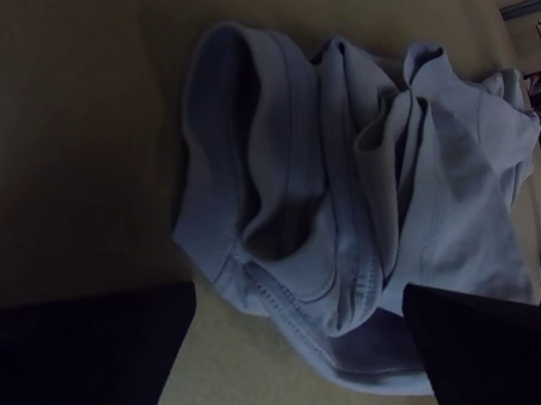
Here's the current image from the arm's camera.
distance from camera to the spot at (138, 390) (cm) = 7.2
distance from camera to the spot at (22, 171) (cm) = 8.7
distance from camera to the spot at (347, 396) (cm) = 16.2
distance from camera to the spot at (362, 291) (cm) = 10.9
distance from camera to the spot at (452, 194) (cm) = 13.8
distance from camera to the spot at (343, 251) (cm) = 11.2
